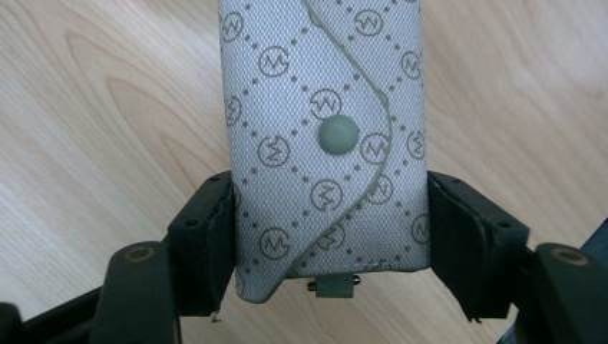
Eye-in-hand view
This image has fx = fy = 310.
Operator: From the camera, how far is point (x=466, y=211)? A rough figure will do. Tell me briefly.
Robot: Approximately 7cm.
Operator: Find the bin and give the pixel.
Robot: No bin in view, so I can't say.
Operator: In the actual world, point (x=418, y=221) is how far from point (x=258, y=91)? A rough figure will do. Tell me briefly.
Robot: It comes to 6cm.
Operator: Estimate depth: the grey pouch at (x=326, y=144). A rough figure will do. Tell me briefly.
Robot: Roughly 8cm.
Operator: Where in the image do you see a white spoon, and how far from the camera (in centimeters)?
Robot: I can't see the white spoon here.
